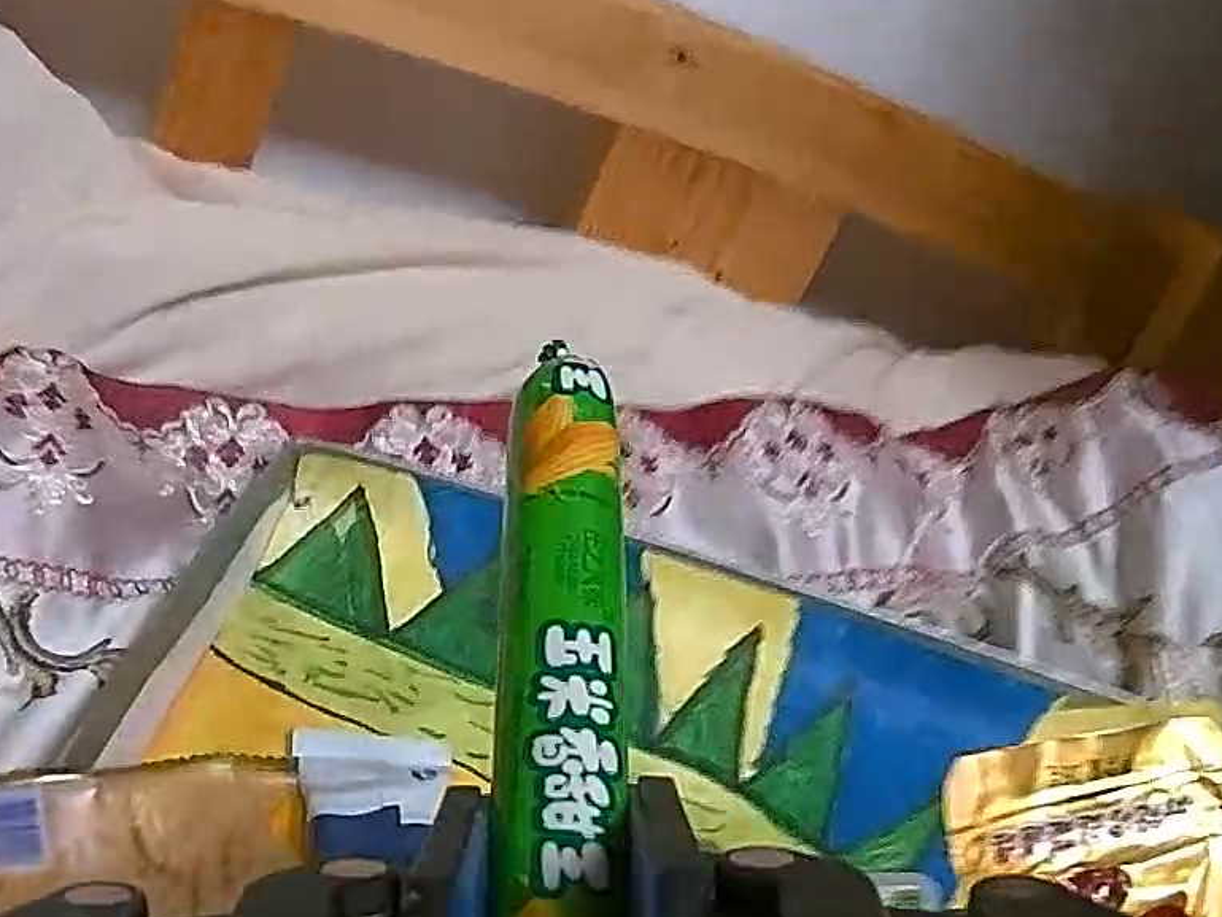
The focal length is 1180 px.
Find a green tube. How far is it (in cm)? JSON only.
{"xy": [561, 727], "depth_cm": 14.1}
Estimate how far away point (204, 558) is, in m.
0.335
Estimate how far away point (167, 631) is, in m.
0.314
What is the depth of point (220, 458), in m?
0.369
